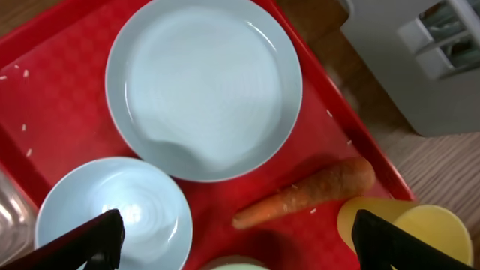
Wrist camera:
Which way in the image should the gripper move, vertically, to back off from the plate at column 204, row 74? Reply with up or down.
down
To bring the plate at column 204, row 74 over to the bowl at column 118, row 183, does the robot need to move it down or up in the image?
down
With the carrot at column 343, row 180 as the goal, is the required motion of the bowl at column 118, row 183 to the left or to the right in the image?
right
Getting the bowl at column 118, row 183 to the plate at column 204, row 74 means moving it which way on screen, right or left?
right
